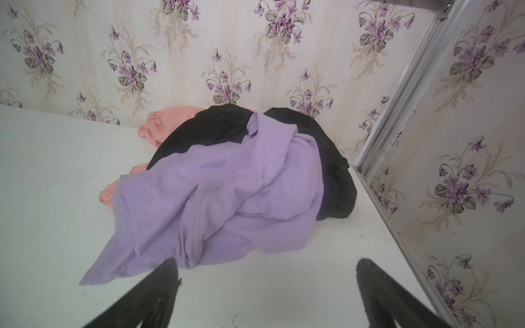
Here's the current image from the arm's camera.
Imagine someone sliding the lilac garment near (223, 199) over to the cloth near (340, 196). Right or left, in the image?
right
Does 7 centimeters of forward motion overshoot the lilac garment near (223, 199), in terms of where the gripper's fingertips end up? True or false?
false
